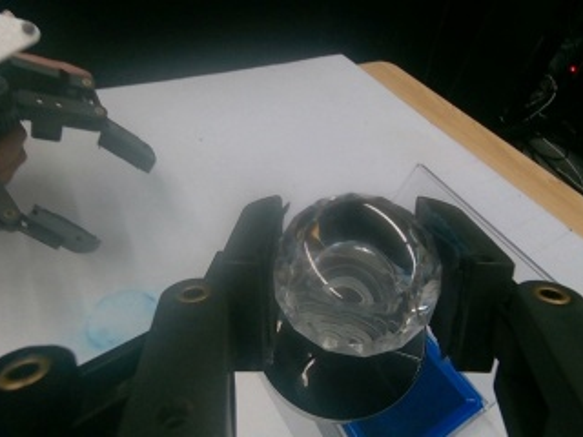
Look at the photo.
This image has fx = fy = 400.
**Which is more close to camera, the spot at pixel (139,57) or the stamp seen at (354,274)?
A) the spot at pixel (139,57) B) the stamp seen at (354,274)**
B)

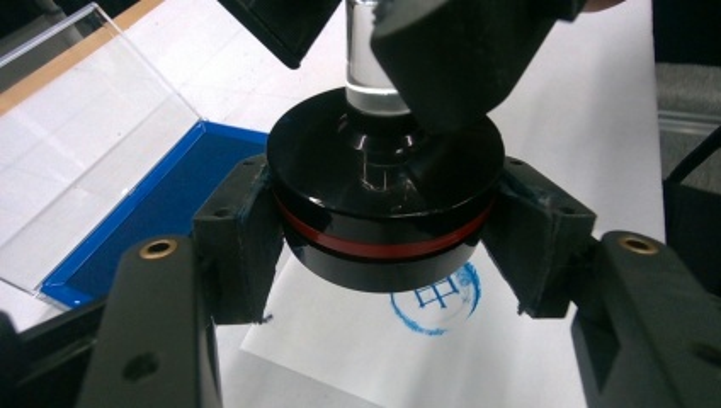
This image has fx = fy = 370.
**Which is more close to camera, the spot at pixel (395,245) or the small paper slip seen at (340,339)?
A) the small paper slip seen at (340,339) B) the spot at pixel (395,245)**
B)

